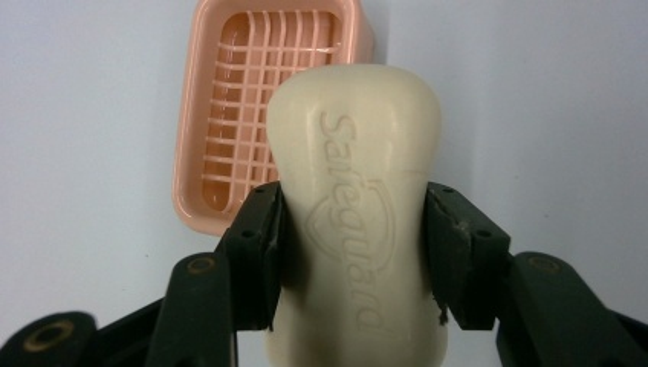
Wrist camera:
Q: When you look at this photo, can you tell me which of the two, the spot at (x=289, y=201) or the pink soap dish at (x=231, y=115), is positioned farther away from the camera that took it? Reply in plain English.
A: Of the two, the spot at (x=289, y=201) and the pink soap dish at (x=231, y=115), the farther is the pink soap dish at (x=231, y=115).
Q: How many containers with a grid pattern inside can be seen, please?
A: There is one container with a grid pattern inside.
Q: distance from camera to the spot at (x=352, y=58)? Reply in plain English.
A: Relative to the camera, the spot at (x=352, y=58) sits at a depth of 14.1 centimetres.
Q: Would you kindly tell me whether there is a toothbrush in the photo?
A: No, there is no toothbrush in the photo.
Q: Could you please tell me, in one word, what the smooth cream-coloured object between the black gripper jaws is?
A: Soap
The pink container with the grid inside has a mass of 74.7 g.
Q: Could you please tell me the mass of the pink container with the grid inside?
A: It is 74.7 g.
